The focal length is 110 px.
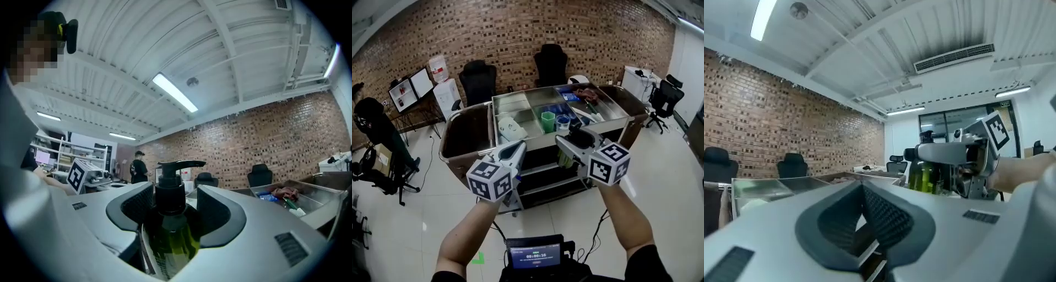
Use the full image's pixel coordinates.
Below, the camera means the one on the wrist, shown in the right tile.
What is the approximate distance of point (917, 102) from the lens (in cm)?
535.1

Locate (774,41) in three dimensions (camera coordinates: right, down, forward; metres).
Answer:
(-2.610, -2.377, 1.459)

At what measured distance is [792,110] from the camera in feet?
8.167

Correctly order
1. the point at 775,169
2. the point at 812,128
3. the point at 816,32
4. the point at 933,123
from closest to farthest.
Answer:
the point at 816,32 → the point at 775,169 → the point at 812,128 → the point at 933,123

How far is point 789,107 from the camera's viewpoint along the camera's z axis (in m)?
2.414

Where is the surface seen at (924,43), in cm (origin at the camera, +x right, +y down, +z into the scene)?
(123.1, -241.9, 224.9)

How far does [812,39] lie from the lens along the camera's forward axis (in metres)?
1.773

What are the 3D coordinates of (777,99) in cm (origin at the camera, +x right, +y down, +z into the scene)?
(-259.7, -94.7, 210.8)

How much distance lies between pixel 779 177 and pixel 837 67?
11.296 feet

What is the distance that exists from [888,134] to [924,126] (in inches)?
78.80

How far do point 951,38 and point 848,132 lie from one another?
4.492m

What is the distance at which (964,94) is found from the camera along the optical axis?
14.725ft

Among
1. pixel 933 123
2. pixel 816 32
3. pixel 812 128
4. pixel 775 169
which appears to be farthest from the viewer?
pixel 933 123

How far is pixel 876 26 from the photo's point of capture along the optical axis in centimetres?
153.2

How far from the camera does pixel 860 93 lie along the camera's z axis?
4.271 meters

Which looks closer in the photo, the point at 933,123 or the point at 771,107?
the point at 771,107

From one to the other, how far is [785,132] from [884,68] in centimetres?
342.0

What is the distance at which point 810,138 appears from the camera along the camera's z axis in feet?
9.838

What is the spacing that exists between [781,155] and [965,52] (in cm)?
523.1

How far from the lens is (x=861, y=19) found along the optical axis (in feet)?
5.049

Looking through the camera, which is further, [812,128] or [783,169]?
[812,128]

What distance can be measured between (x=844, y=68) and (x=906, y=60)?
190.4cm

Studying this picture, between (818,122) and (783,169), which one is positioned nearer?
(783,169)
